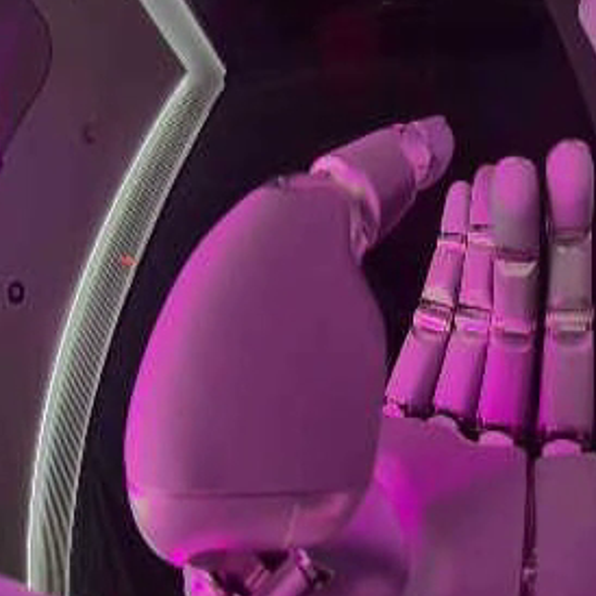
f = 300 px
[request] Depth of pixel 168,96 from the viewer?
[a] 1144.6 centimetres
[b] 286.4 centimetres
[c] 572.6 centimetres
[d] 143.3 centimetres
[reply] [d]
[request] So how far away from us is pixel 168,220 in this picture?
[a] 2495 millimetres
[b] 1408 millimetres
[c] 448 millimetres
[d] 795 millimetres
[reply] [b]
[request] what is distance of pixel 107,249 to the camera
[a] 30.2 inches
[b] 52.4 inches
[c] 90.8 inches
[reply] [b]
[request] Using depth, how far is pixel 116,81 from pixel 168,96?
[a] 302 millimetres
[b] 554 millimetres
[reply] [a]
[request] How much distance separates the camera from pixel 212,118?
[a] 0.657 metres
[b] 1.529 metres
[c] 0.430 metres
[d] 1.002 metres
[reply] [b]
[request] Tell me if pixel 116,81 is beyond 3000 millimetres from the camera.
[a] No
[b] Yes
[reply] [a]
